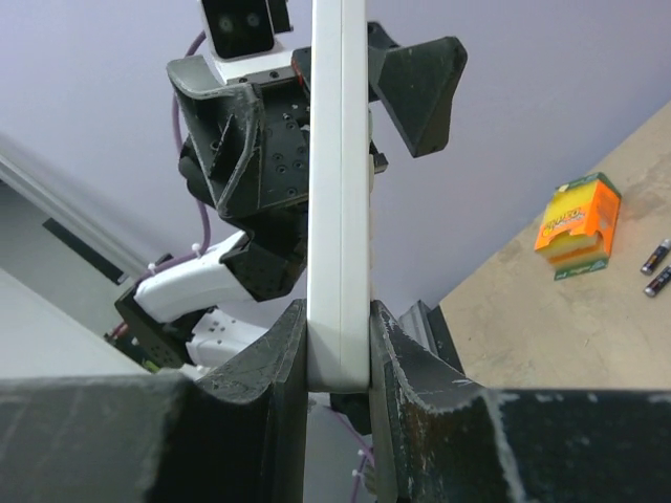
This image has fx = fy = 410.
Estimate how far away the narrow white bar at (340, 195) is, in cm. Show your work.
Physical size ~ 1.8 cm
Edges: (310, 195), (368, 195)
Size in pixels = 368 - 310 = 58 px
Depth = focal length * physical size / size in pixels = 410 * 1.8 / 58 = 12.7 cm
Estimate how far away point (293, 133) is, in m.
0.24
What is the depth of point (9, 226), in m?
2.77
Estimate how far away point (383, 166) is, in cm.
25.2
